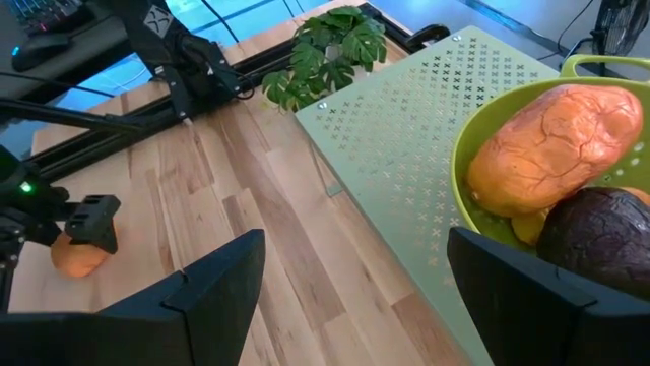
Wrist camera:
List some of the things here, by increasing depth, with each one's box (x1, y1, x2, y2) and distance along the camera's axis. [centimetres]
- dark purple vegetable: [537, 187, 650, 299]; 14.8 cm
- orange sweet potato: [466, 84, 643, 218]; 16.2 cm
- yellow fruit: [511, 208, 550, 246]; 19.3 cm
- green colander: [451, 55, 650, 249]; 20.6 cm
- green perforated metal panel: [297, 26, 558, 365]; 29.8 cm
- green potted plant: [262, 6, 387, 112]; 49.2 cm
- black fan: [567, 0, 650, 58]; 136.2 cm

